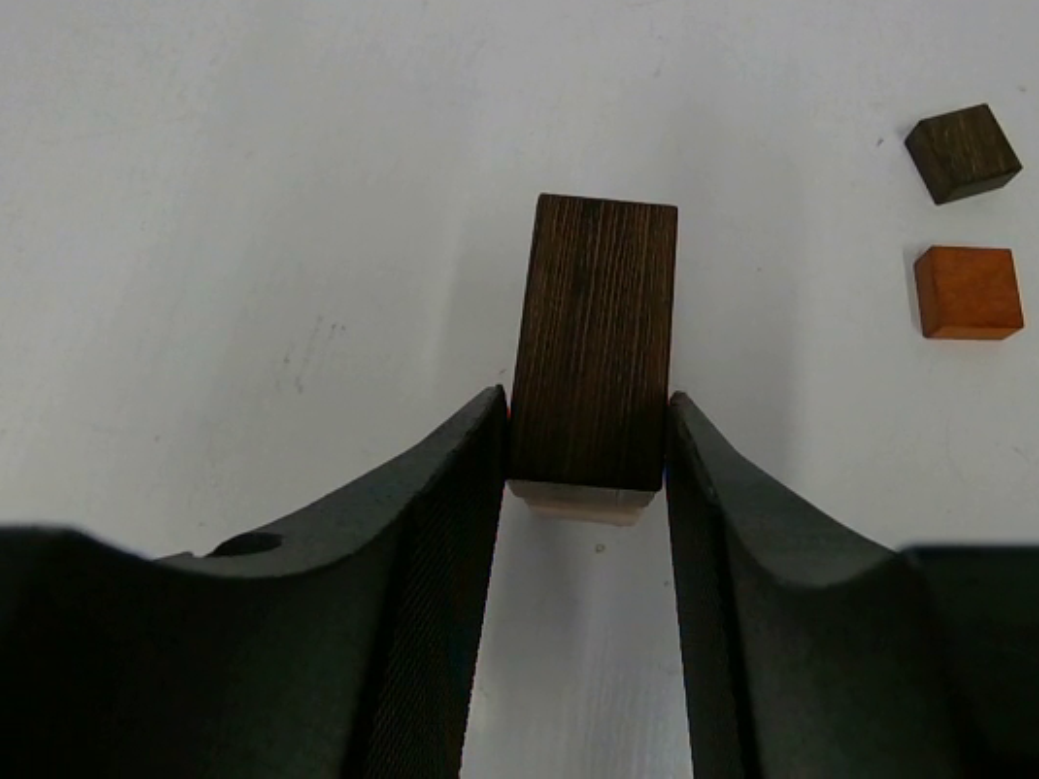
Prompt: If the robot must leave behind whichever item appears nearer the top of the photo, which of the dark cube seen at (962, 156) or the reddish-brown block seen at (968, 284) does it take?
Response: the reddish-brown block

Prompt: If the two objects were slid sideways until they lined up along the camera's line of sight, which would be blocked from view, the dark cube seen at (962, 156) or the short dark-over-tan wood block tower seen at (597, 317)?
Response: the dark cube

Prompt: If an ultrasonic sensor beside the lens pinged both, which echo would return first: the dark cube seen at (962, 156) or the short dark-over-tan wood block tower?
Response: the short dark-over-tan wood block tower

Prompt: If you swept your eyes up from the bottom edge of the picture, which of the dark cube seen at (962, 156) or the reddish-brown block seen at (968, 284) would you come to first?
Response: the reddish-brown block

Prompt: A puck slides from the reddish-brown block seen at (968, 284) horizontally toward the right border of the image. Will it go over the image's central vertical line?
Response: no

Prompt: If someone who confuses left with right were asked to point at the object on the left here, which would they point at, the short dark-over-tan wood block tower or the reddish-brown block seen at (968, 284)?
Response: the reddish-brown block

